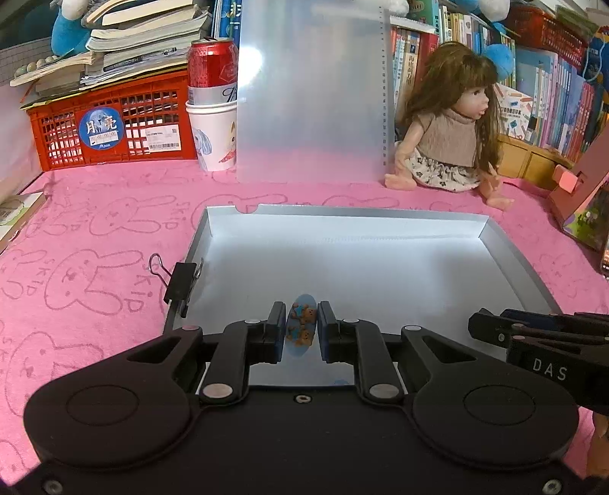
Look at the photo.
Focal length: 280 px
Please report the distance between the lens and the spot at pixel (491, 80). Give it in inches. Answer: About 11.6 in
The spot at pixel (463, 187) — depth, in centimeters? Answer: About 38.6 cm
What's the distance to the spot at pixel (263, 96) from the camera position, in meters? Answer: About 0.342 m
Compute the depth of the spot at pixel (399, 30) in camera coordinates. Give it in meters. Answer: About 0.349 m
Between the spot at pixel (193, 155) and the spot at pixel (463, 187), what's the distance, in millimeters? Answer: About 425 mm
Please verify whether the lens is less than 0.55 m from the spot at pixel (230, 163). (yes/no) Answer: Yes
